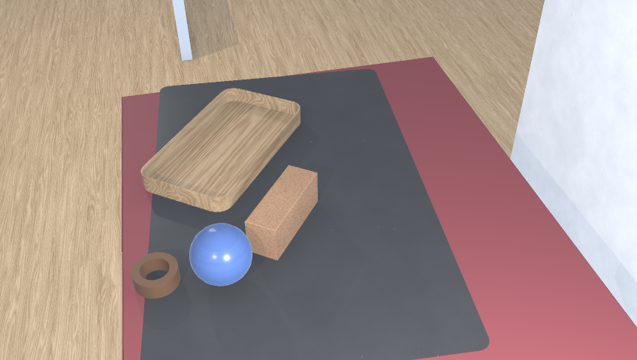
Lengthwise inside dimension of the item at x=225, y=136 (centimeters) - 23 centimeters
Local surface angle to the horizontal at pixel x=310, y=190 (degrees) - 90 deg
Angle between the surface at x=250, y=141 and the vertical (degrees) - 90 deg
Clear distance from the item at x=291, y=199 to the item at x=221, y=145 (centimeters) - 6 centimeters
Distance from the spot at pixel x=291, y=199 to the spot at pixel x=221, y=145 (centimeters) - 20 centimeters
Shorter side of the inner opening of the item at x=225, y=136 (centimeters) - 12 centimeters
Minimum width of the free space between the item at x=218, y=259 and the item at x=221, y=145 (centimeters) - 7 centimeters
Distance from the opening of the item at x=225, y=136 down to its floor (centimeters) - 2 centimeters
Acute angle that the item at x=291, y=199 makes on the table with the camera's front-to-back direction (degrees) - 25 deg
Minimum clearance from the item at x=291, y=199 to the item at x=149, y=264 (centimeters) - 8 centimeters
